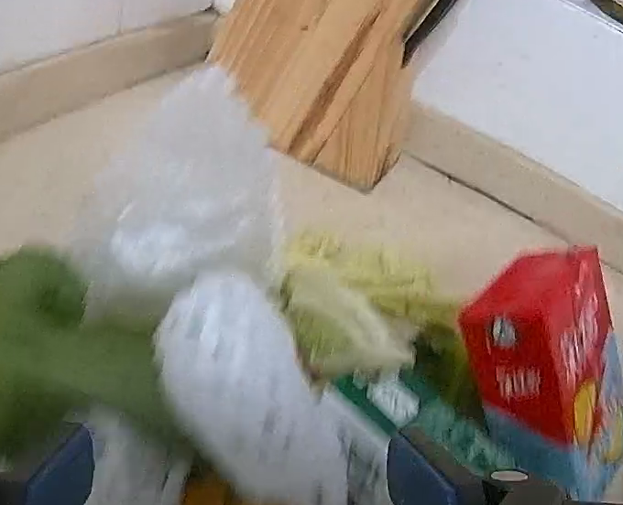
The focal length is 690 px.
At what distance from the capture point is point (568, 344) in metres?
0.269

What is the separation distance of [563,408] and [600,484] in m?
0.056

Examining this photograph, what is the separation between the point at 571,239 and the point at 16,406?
0.458m

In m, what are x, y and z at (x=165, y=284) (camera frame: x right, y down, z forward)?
(-0.056, 0.012, 0.259)

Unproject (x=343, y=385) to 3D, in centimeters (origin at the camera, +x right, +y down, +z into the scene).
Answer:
(1.3, 5.1, 26.0)

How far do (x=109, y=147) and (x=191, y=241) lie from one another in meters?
0.222

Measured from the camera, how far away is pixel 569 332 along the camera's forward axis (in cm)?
27.0

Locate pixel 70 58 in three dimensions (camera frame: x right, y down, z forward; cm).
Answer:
(-17.0, -14.1, 45.4)

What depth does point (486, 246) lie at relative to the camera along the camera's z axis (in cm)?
49.5

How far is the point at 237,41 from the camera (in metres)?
0.486

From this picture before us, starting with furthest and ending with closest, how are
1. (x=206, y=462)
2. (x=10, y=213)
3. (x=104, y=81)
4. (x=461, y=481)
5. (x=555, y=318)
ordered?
(x=104, y=81)
(x=10, y=213)
(x=555, y=318)
(x=206, y=462)
(x=461, y=481)

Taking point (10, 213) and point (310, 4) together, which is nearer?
point (10, 213)

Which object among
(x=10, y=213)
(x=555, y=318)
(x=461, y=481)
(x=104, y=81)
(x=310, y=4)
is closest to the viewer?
(x=461, y=481)

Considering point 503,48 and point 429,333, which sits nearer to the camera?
point 429,333

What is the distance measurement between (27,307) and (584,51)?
445 mm

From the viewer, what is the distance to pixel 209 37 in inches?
23.82

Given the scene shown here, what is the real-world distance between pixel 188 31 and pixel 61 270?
0.376m

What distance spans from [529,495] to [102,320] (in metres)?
0.199

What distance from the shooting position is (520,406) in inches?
10.84

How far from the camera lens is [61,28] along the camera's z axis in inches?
17.49

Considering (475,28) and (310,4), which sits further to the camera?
(475,28)

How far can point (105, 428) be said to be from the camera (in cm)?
20.7

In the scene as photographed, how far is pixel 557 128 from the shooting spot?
1.725 ft
